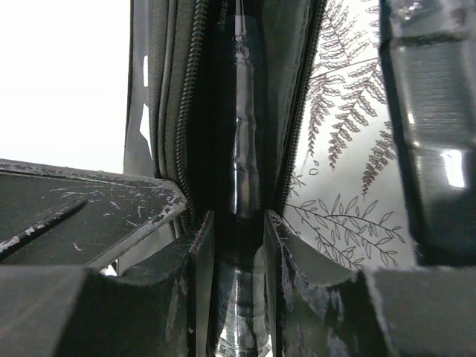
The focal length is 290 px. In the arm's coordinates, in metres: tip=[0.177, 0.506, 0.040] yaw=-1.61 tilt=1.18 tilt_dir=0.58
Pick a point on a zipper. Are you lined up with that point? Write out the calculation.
Zipper: at (298, 104)
Where the gripper would land if lowered vertically: (237, 219)
Offset right in the image ≈ 0.026 m
Offset up in the image ≈ 0.056 m
Image right, in the arm's axes = (cos(yaw), sin(yaw)) = (cos(-1.61), sin(-1.61)) = (-0.039, -0.999)
Image up, in the arm's axes = (-sin(yaw), cos(yaw)) = (0.999, -0.039)
Move = offset right * image right + offset up * image up = 0.026 * (-0.039, -0.999) + 0.056 * (0.999, -0.039) = (0.055, -0.028) m
New position = tip + move = (0.177, 0.506) + (0.055, -0.028) = (0.232, 0.478) m
Distance to move = sqrt(0.055^2 + (-0.028)^2) = 0.062 m
Lined up (within 0.02 m)? 0.062 >= 0.02, so no
